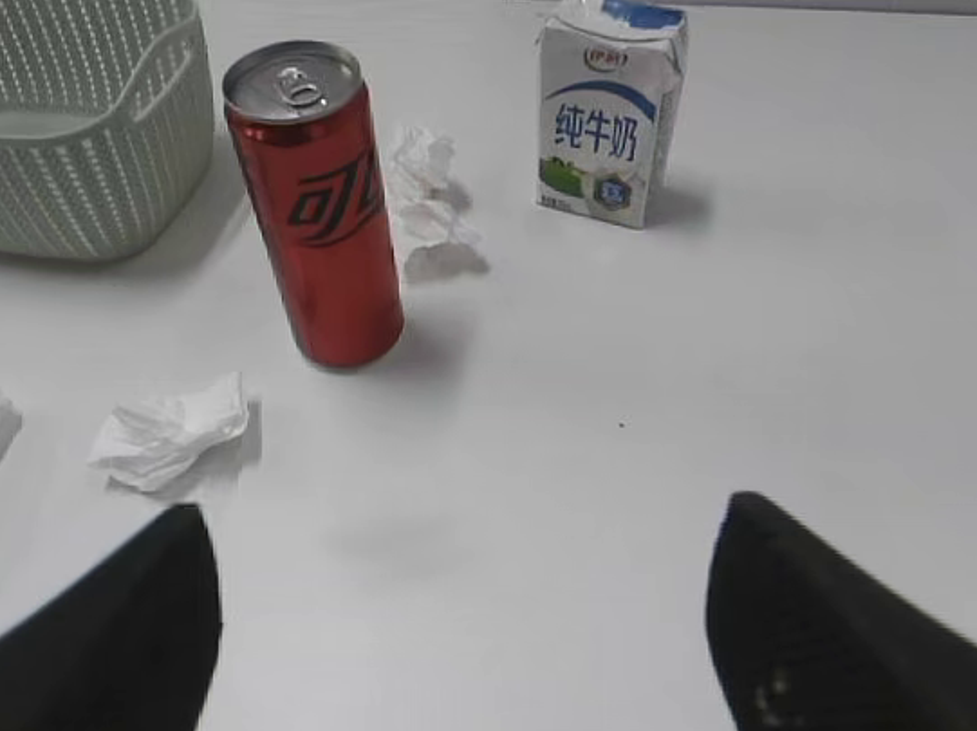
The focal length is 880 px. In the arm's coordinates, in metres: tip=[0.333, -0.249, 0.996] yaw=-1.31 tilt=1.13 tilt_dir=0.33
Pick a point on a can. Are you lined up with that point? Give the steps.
Can: at (322, 222)
Going straight down, the gripper lands: below the image
Error right in the image: about -0.073 m
Error up in the image: about 0.227 m
Image right, in the arm's axes = (cos(yaw), sin(yaw)) = (cos(-1.31), sin(-1.31)) = (0.258, -0.966)
Image up, in the arm's axes = (-sin(yaw), cos(yaw)) = (0.966, 0.258)
Move = error right * image right + error up * image up = -0.073 * (0.258, -0.966) + 0.227 * (0.966, 0.258) = (0.200, 0.129) m
Target = tip + move = (0.333, -0.249) + (0.200, 0.129) = (0.533, -0.120) m
Length of the move = sqrt(0.200^2 + 0.129^2) = 0.238 m
Lined up (within 0.02 m)? 0.238 >= 0.02, so no
